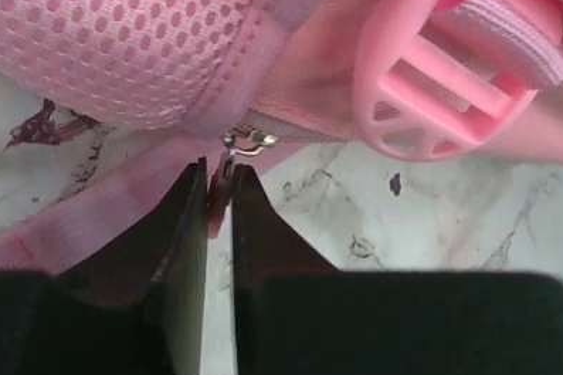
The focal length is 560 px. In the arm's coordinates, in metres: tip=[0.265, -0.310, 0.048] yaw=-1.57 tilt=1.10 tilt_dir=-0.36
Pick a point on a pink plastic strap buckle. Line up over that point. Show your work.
Pink plastic strap buckle: at (413, 118)
Going straight down, the gripper lands at: (220, 178)
Error right in the picture ~ 0.002 m
Error up in the picture ~ 0.011 m
Picture right, in the arm's axes = (cos(yaw), sin(yaw)) = (cos(-1.57), sin(-1.57)) = (0.001, -1.000)
Picture up, in the arm's axes = (-sin(yaw), cos(yaw)) = (1.000, 0.001)
Move = error right * picture right + error up * picture up = 0.002 * (0.001, -1.000) + 0.011 * (1.000, 0.001) = (0.011, -0.002) m
Goal = tip + move = (0.265, -0.310) + (0.011, -0.002) = (0.276, -0.312) m
Distance to move = sqrt(0.011**2 + (-0.002)**2) = 0.011 m
Lined up to begin with (within 0.02 m)? 0.011 < 0.02, so yes
